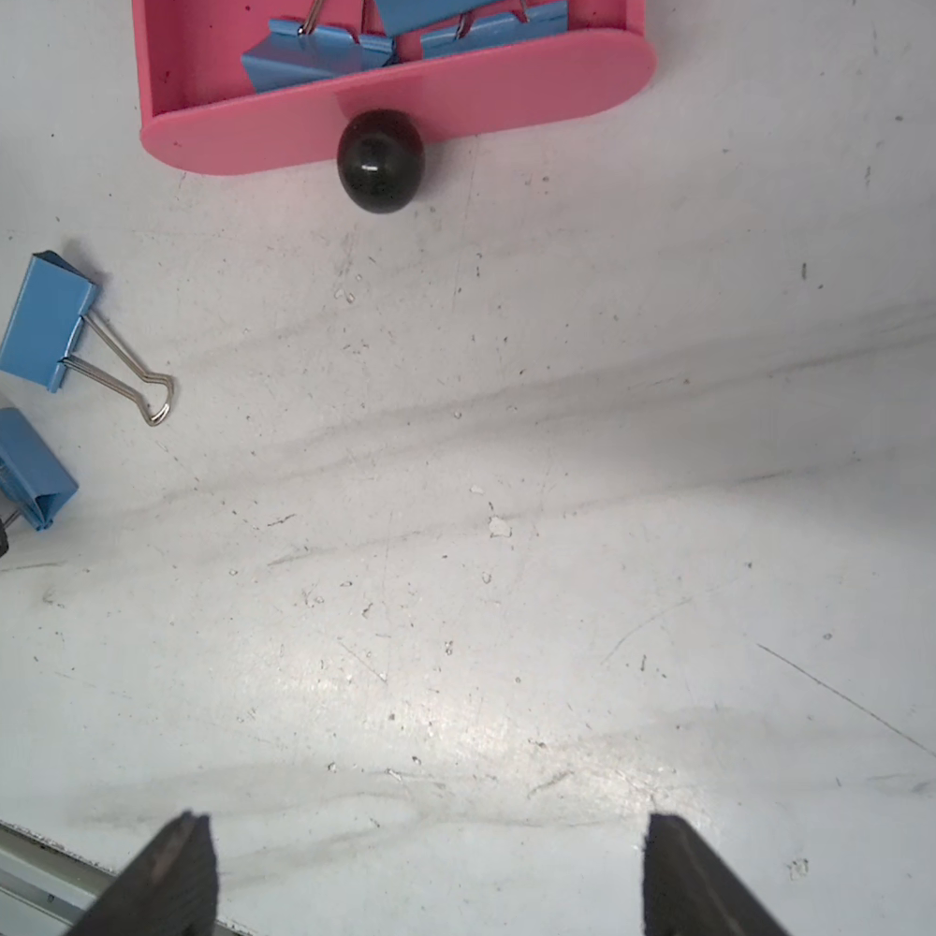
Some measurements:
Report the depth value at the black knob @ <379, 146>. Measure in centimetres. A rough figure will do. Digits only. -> 21
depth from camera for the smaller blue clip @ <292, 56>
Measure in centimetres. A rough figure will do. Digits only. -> 23
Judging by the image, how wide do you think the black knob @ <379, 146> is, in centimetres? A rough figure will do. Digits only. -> 3
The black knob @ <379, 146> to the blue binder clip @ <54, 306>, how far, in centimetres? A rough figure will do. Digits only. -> 16
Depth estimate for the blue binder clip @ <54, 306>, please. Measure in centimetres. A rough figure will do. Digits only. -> 27
